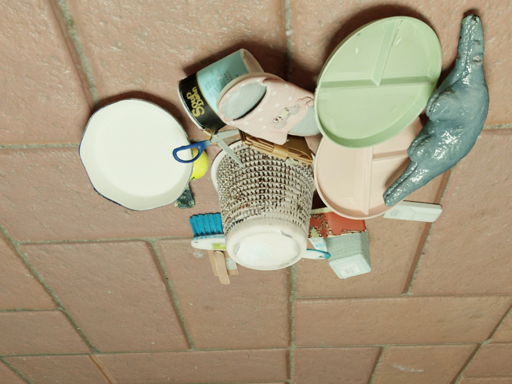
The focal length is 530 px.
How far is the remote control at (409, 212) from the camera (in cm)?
117.7
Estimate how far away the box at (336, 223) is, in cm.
109.3
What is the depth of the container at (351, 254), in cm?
121.1
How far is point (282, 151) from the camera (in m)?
0.922
